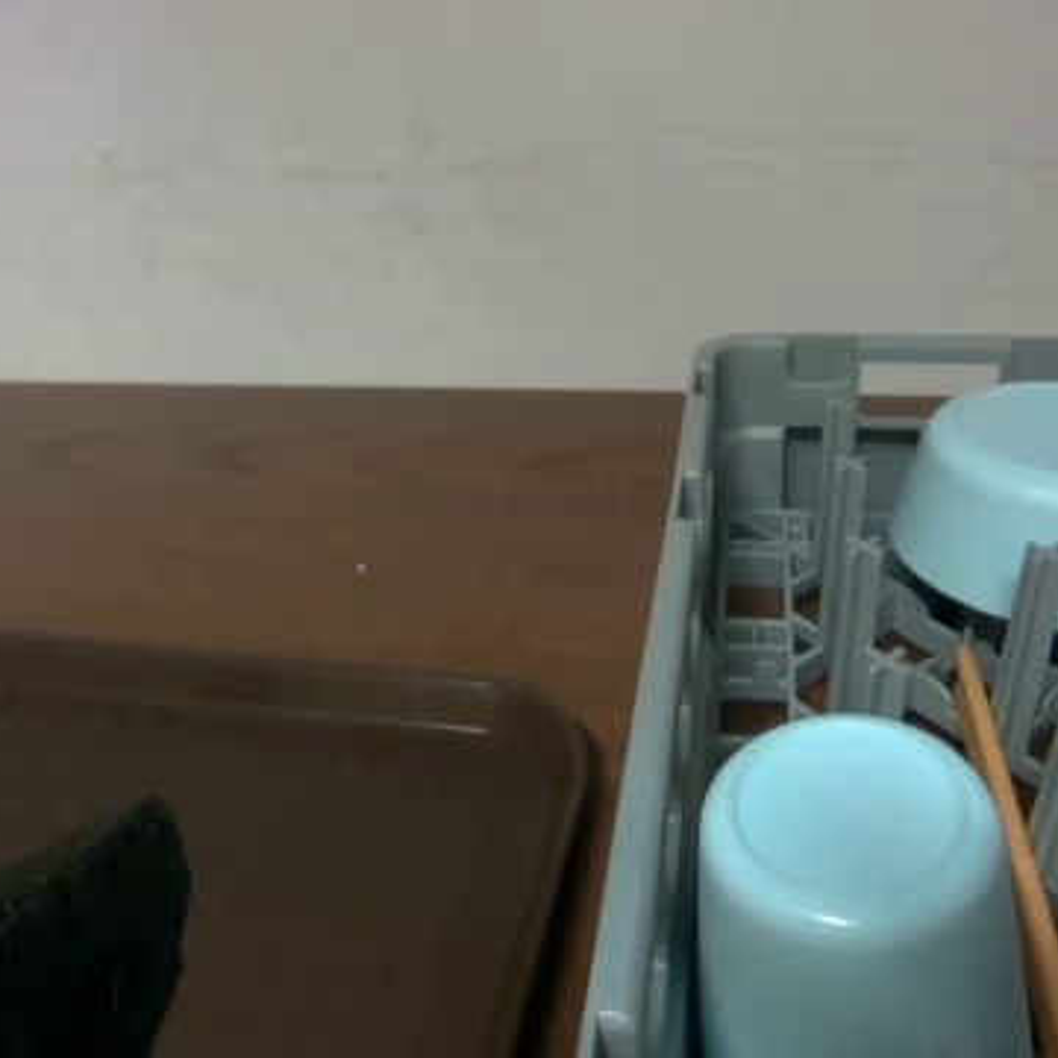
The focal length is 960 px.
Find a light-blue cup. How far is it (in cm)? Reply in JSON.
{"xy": [859, 930], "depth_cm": 15.7}
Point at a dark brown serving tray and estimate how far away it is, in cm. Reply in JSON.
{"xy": [371, 789], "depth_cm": 32.4}
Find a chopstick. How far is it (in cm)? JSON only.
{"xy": [1050, 985], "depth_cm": 23.1}
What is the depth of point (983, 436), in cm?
32.9
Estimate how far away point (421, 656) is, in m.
0.389
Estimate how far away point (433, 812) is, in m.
0.314
